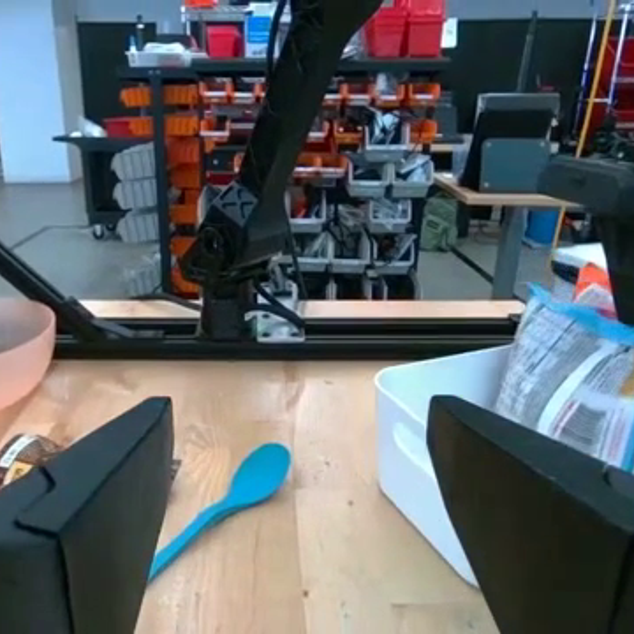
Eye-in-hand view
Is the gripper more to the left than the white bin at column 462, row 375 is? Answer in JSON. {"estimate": true}
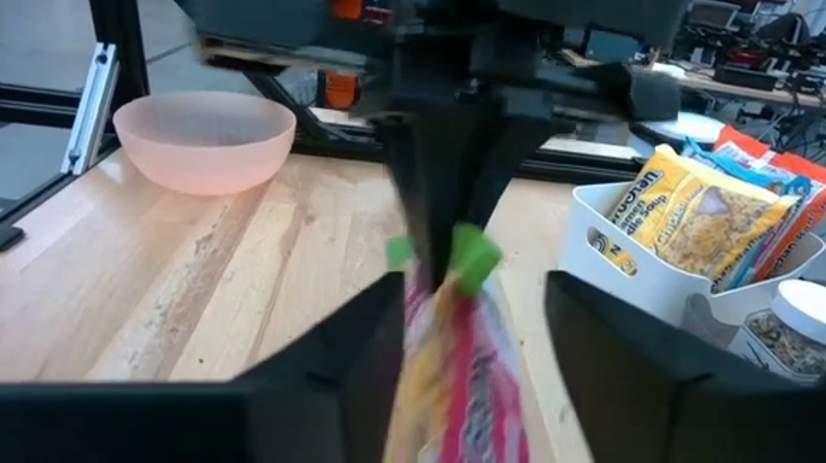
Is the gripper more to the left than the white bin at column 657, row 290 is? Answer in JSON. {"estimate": true}
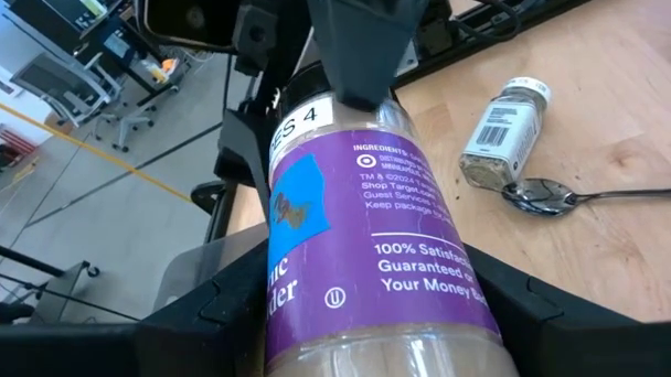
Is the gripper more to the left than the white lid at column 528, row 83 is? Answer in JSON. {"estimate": true}
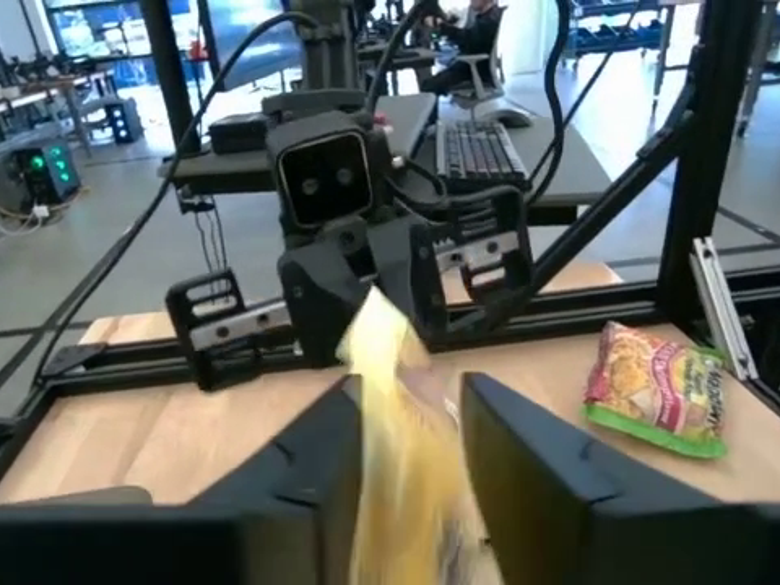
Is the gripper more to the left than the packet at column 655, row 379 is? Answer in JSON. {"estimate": true}
